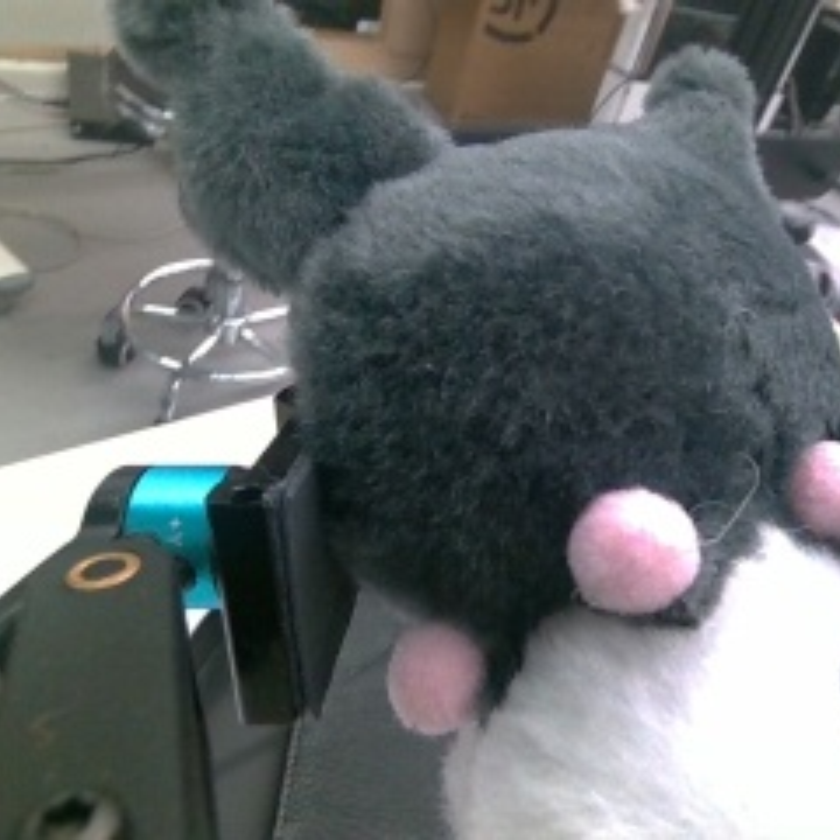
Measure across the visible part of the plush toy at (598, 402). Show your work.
Physical span ~ 6.2 cm
Endpoints: (328, 496), (827, 323)
Apparent span = sqrt((827 - 328)**2 + (496 - 323)**2) = 528 px
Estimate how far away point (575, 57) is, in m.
2.40
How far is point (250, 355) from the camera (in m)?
1.31
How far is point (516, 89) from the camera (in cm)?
244.3
